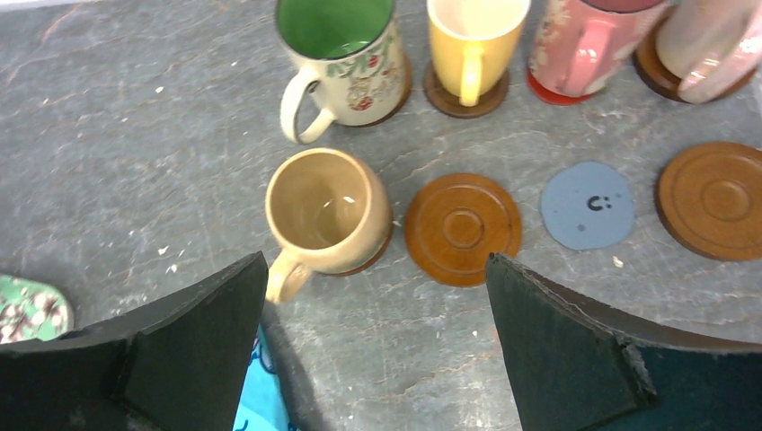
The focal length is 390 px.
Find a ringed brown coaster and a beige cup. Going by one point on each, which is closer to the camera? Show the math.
Ringed brown coaster: at (710, 180), depth ~ 34.6 cm
Beige cup: at (326, 202), depth ~ 38.2 cm
Comparison: 34.6 < 38.2
Closer to the camera: ringed brown coaster
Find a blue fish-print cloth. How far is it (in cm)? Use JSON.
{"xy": [262, 401], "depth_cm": 31.3}
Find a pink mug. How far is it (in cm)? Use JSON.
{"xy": [591, 30], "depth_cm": 28.6}
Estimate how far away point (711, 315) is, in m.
0.326
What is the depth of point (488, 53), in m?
0.316
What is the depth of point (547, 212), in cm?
36.6
